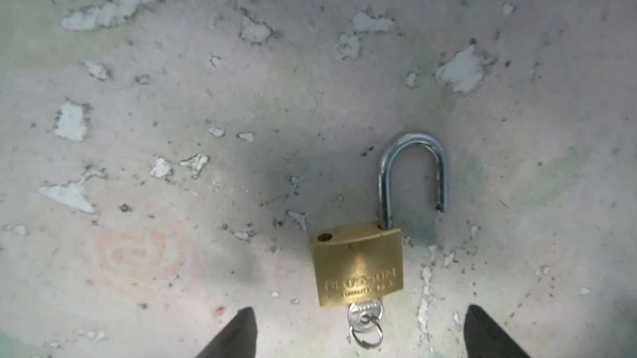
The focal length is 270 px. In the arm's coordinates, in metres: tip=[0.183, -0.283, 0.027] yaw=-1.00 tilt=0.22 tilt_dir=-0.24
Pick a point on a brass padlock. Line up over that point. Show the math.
Brass padlock: at (358, 266)
Spot straight below the gripper: (350, 293)
Error right in the picture: about 0.003 m
Error up in the picture: about 0.011 m
Picture right, in the arm's axes = (cos(yaw), sin(yaw)) = (cos(-1.00), sin(-1.00)) = (0.540, -0.841)
Picture up, in the arm's axes = (-sin(yaw), cos(yaw)) = (0.841, 0.540)
Move = error right * picture right + error up * picture up = 0.003 * (0.540, -0.841) + 0.011 * (0.841, 0.540) = (0.011, 0.003) m
Target = tip + move = (0.183, -0.283) + (0.011, 0.003) = (0.194, -0.280) m
Length of the move = sqrt(0.011^2 + 0.003^2) = 0.011 m
Lined up already (within 0.02 m)? 0.011 < 0.02, so yes
